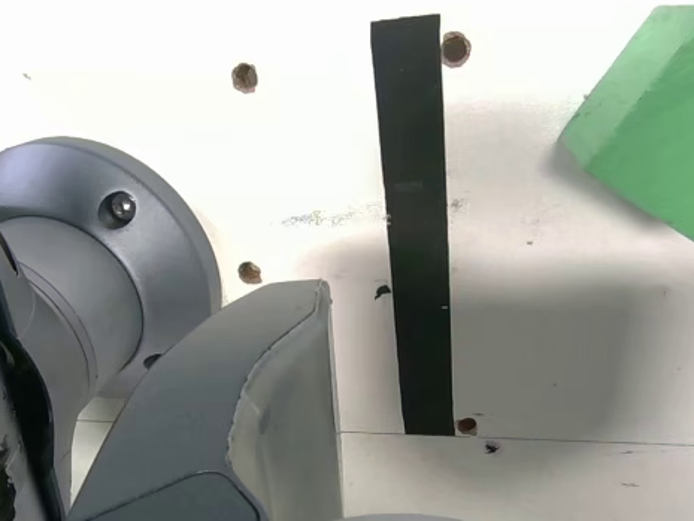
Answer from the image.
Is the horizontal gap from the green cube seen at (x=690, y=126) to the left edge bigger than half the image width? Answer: Yes.
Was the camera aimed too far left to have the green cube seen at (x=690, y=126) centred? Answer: Yes.
